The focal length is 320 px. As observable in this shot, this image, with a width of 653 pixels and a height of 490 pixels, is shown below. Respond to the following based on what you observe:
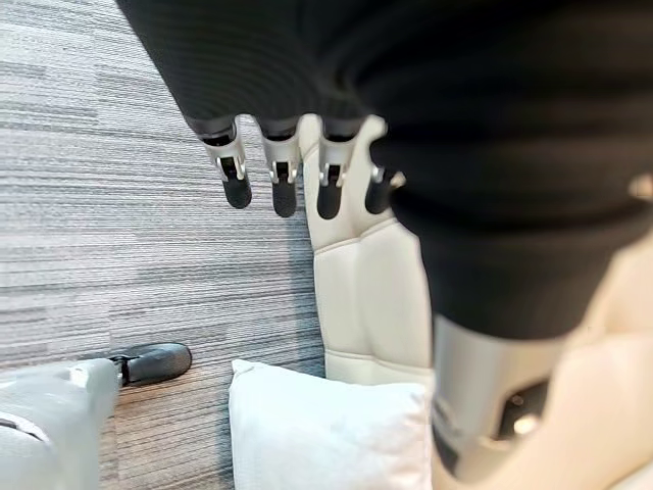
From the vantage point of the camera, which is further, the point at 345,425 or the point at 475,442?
the point at 345,425

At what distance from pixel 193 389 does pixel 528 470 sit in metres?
0.540

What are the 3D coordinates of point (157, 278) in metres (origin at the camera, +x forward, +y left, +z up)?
(0.602, 0.331, -0.027)

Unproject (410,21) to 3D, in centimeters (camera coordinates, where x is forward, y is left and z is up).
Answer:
(4.9, -1.2, 3.7)

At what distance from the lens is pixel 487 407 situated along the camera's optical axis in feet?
0.219

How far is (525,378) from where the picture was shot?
0.063 meters

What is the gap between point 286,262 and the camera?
703mm

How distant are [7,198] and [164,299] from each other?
0.297m

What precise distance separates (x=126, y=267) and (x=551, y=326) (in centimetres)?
67.3

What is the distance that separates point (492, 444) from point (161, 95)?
0.784 meters

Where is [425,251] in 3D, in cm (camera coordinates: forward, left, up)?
(6.4, -1.9, 0.2)

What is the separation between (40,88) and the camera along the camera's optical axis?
568 mm

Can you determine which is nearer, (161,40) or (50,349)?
(161,40)

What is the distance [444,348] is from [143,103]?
763mm

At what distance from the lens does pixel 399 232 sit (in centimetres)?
43.2

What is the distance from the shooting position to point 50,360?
0.525m

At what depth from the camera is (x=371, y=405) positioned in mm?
349

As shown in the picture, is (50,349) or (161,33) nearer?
(161,33)

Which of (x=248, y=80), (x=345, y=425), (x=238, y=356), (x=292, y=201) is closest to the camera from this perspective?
(x=248, y=80)

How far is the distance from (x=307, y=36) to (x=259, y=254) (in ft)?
2.102

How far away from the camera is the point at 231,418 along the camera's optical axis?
0.596 metres

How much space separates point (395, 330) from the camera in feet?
1.474

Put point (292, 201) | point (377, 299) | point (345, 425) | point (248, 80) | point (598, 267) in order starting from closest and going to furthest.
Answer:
point (598, 267) < point (248, 80) < point (292, 201) < point (345, 425) < point (377, 299)
